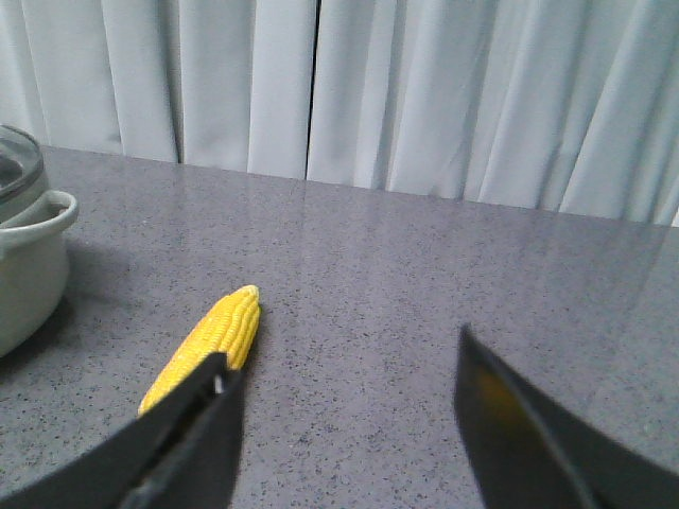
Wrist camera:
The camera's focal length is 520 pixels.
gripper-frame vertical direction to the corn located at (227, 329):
down
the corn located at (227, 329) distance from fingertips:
30.7 cm
